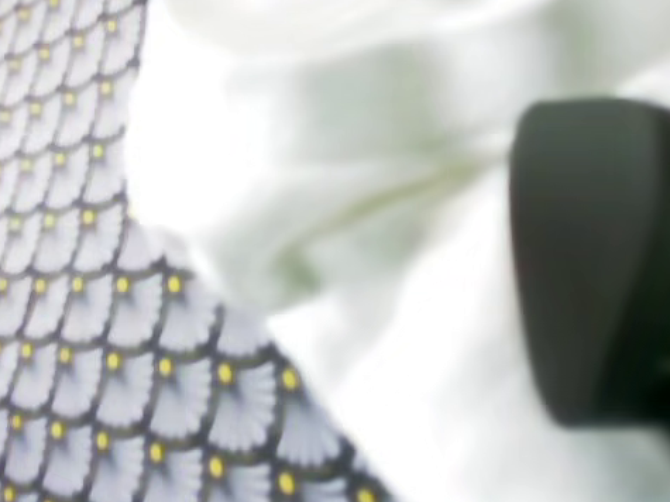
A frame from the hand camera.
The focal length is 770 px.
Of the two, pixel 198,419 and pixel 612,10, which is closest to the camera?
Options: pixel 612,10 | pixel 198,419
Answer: pixel 612,10
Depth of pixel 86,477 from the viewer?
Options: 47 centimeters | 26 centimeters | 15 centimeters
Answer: 26 centimeters
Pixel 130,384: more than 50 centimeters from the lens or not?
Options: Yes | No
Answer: No
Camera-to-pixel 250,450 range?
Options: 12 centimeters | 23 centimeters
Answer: 23 centimeters
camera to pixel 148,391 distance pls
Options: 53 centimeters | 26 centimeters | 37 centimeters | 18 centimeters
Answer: 26 centimeters
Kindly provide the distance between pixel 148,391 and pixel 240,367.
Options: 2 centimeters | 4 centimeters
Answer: 4 centimeters
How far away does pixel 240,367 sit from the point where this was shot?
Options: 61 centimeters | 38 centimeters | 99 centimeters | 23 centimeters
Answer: 23 centimeters
